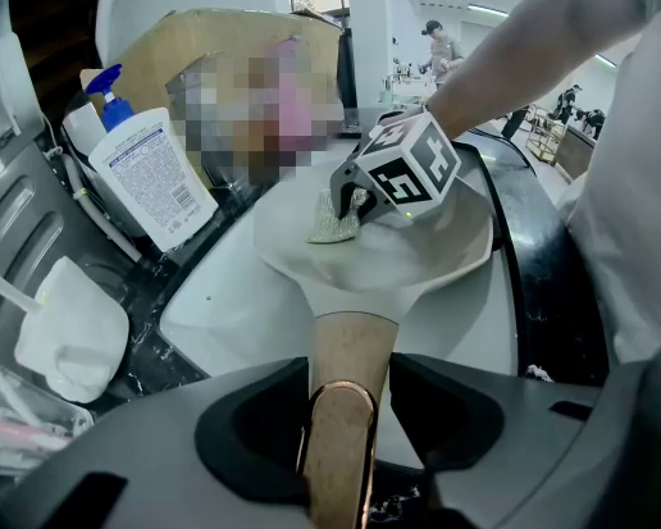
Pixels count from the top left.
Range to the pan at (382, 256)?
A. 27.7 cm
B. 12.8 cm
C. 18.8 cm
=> A
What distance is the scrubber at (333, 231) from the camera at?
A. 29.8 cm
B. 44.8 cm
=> A
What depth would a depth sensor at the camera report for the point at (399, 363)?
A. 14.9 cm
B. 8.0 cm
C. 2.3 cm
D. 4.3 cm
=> B
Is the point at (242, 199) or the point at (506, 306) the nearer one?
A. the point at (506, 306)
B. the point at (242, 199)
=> A
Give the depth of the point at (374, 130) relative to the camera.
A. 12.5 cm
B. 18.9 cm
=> B
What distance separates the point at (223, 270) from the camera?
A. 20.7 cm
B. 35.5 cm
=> A
